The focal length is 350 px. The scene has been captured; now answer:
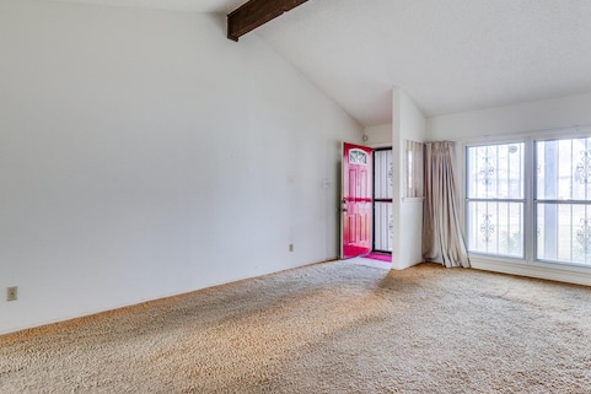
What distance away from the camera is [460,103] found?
189 inches

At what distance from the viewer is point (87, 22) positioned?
3.29 m

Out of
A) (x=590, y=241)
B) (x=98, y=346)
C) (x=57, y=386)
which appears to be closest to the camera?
(x=57, y=386)

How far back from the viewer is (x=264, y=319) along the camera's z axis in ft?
10.3

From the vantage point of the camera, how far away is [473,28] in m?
3.44

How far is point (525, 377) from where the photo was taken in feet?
6.82

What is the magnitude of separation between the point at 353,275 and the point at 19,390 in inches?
135

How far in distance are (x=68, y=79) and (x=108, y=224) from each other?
1337 millimetres

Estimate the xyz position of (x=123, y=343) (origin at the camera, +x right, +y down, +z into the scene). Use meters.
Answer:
(-1.30, 1.11, 2.74)

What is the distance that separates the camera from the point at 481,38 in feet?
11.6

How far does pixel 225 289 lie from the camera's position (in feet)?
13.4

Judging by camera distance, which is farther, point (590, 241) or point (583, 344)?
point (590, 241)

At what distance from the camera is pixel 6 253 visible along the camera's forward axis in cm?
294

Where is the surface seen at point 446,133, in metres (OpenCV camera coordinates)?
(2.31, -0.98, 5.19)

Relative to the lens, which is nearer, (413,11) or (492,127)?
(413,11)

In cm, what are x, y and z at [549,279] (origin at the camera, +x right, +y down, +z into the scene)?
(325, 105, 428)

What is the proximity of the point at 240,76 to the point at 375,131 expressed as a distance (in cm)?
268

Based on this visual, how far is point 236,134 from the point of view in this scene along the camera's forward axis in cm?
438

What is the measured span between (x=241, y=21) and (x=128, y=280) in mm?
3058

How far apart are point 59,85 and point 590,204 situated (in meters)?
5.78

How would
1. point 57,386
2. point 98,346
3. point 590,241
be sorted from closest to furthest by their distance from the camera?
point 57,386 < point 98,346 < point 590,241

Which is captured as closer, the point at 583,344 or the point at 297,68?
the point at 583,344

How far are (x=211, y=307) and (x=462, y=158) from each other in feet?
13.2
